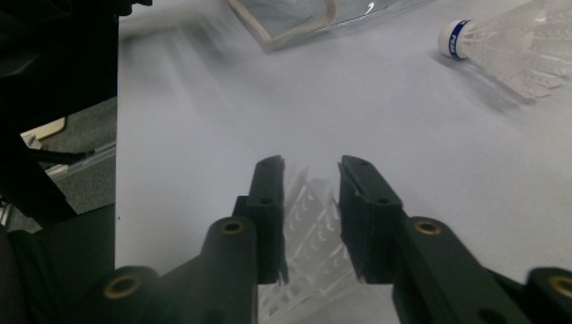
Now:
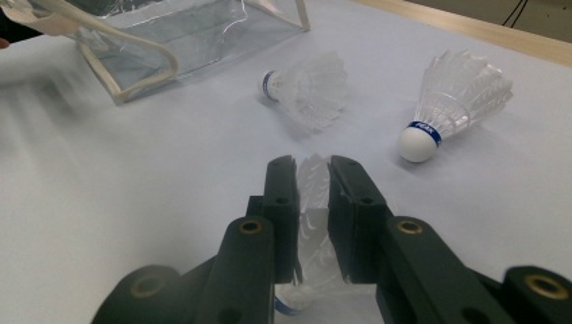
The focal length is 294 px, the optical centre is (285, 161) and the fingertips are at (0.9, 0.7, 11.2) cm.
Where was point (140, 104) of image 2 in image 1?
[291, 54]
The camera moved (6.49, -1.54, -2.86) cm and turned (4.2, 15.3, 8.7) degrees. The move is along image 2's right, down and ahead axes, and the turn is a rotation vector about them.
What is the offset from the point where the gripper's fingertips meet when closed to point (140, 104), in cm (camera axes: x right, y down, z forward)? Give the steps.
Same point in image 1: (291, 54)
Lens distortion: small
Corrected for the turn = (291, 54) rotated by (-4.2, -15.3, -8.7) degrees = (197, 81)
Disparity in x = 197 - 140 = 57 px
Pixels from centre = 197 - 285 = -88 px
Depth = (focal length · move right - pixels from centre · move ahead) / disparity = (294 · 6.49 - (-88) · (-2.86)) / 57 = (1908.06 - 251.68) / 57 = 1656.38 / 57 = 29.1 cm
Right of the camera = (x - centre x) · depth / focal length = (140 - 285) · 29.1 / 294 = -14.4 cm
Down from the camera = (y - centre y) · depth / focal length = (104 - 161) · 29.1 / 294 = -5.6 cm
Offset = (right, down, depth) - fingertips = (-14.4, -5.6, 29.1) - (0.9, 0.7, 11.2) = (-15.3, -6.3, 17.9) cm
Between the fingers? no
